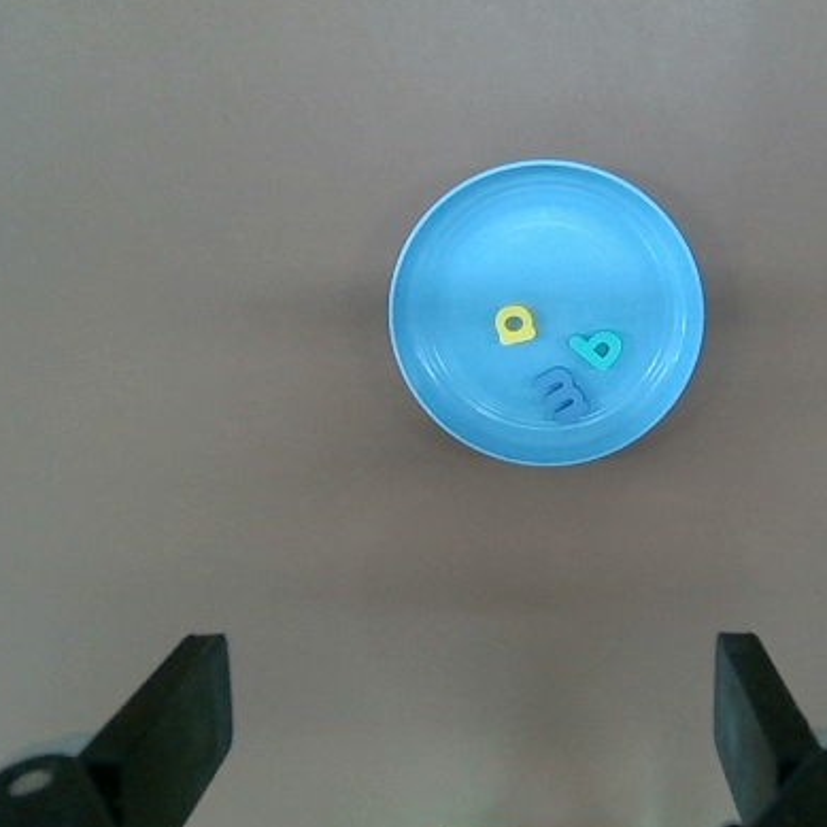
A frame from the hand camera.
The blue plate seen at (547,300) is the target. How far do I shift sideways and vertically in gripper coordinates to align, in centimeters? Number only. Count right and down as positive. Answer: [+2.2, -5.5]
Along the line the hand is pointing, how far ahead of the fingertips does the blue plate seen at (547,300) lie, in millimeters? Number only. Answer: 376
